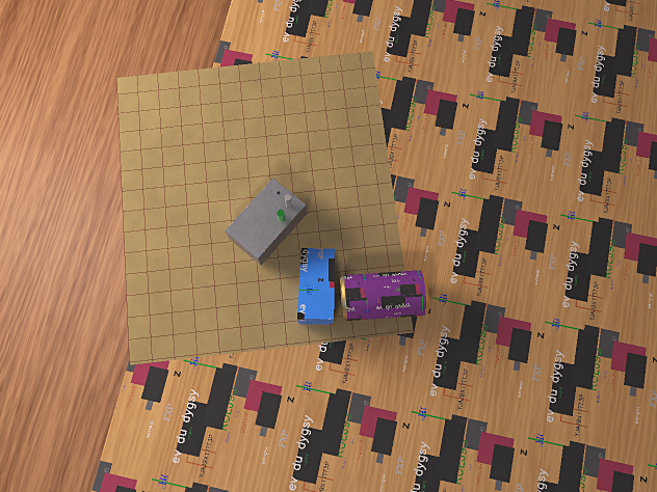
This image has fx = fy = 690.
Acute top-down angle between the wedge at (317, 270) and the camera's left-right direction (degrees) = 89
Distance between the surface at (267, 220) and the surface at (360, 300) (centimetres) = 18
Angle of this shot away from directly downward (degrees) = 14
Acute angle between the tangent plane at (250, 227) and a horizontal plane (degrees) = 0
